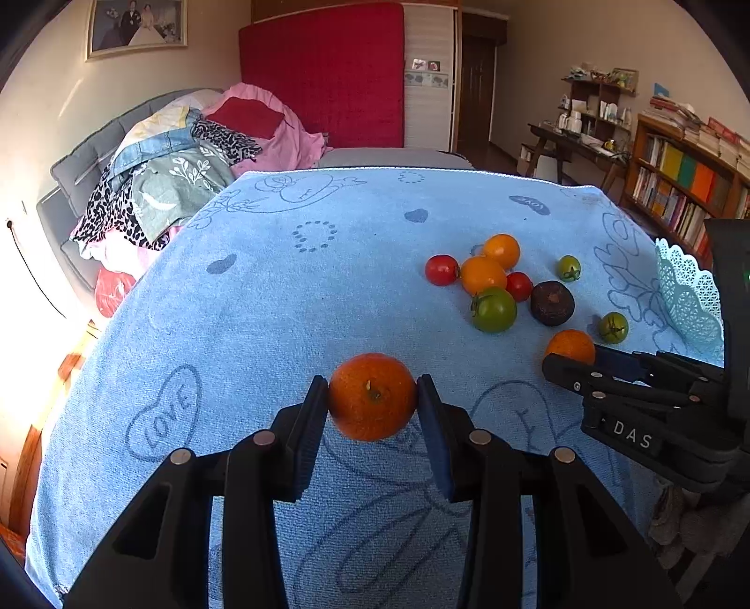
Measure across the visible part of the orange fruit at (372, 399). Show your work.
Real size ~ 3.7 cm
Edge pixels: (372, 352), (372, 441)
Size in the image = 441 - 352 = 89 px
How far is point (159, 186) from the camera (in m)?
0.68
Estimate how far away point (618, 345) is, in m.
0.19
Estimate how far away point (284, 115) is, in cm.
153.7
